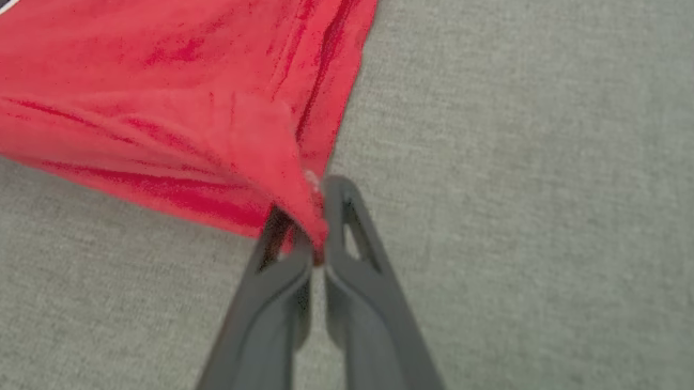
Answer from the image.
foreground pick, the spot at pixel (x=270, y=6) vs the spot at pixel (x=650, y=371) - the spot at pixel (x=650, y=371)
